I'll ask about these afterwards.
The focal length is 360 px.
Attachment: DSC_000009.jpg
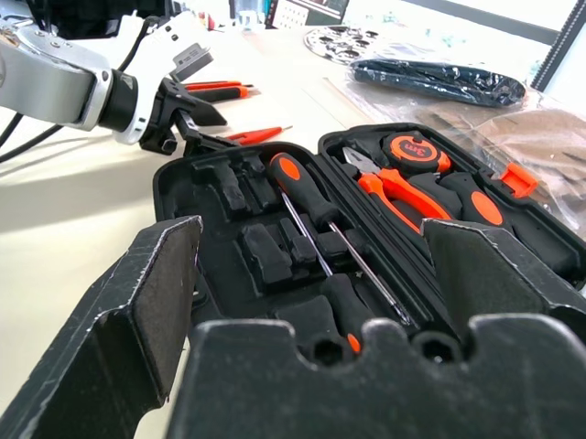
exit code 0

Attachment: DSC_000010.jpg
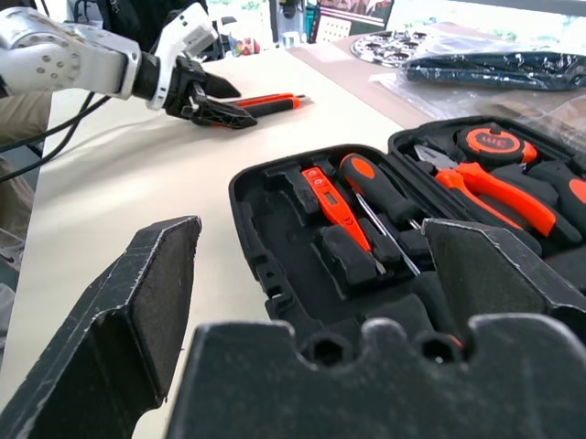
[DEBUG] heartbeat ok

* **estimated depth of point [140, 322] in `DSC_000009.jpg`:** 60 mm
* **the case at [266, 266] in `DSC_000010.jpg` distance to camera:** 225 mm
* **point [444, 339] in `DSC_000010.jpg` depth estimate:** 50 mm
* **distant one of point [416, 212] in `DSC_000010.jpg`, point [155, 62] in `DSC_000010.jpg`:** point [155, 62] in `DSC_000010.jpg`
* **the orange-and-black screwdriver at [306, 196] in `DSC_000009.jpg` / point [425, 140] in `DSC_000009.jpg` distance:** 161 mm
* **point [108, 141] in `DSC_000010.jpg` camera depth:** 422 mm
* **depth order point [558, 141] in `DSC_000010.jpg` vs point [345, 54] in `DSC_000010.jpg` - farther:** point [345, 54] in `DSC_000010.jpg`
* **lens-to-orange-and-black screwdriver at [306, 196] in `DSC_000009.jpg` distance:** 284 mm
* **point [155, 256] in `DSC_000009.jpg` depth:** 68 mm
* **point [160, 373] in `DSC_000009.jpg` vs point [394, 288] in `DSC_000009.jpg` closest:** point [160, 373] in `DSC_000009.jpg`
